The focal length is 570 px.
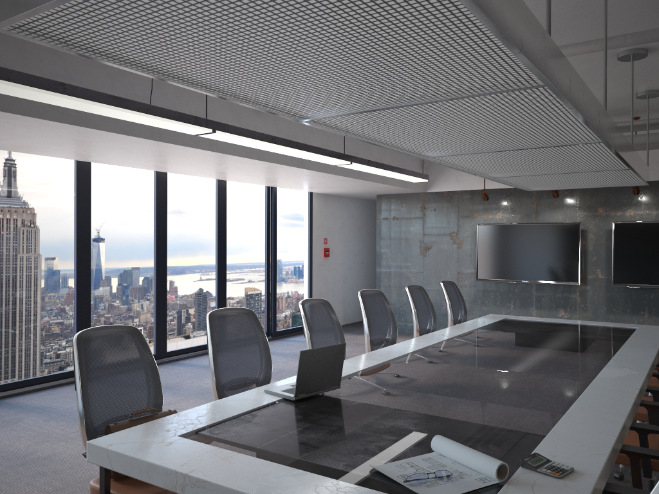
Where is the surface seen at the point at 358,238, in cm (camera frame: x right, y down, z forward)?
(61, -17, 1187)

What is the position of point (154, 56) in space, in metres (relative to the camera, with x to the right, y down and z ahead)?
(-0.67, -0.72, 2.17)

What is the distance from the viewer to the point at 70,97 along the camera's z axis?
132 inches

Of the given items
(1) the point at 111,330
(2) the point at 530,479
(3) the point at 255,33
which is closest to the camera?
(3) the point at 255,33

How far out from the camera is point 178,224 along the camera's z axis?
7948 mm

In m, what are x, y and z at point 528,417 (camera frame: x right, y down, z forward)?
(0.99, 0.85, 2.84)

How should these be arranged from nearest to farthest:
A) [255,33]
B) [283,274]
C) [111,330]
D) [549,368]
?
[255,33] < [111,330] < [549,368] < [283,274]

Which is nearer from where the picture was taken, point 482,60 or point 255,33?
point 255,33

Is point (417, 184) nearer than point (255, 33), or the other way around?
point (255, 33)

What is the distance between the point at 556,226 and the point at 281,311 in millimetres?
4660

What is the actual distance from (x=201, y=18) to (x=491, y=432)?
2105 millimetres

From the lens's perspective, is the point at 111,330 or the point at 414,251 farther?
the point at 414,251

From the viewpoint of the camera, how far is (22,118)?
4.28 meters

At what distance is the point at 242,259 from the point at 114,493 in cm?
651

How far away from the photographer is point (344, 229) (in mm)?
11405

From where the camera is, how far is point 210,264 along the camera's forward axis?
8471 millimetres

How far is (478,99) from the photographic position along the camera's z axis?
278cm

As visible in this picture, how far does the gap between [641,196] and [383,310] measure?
5.05 m

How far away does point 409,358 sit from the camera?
4291 millimetres

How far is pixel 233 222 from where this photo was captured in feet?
29.1

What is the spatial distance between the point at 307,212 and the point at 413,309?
15.8 ft

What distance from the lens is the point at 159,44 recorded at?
2.03 metres

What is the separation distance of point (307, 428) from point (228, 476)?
623mm
